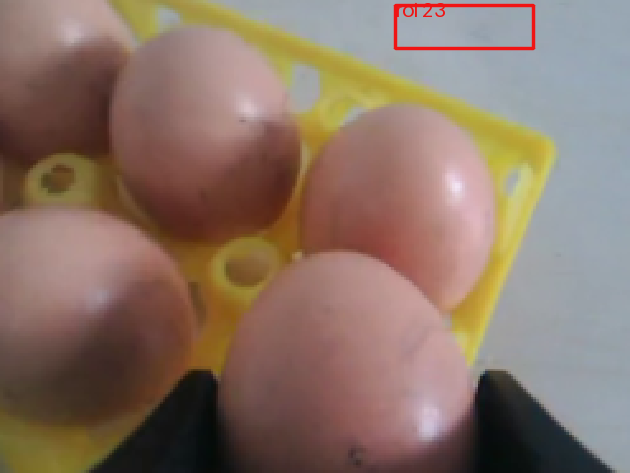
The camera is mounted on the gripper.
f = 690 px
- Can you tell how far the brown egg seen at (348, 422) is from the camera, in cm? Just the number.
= 8.8
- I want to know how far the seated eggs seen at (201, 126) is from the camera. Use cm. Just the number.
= 13.6
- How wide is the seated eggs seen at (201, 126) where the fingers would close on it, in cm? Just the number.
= 3.9
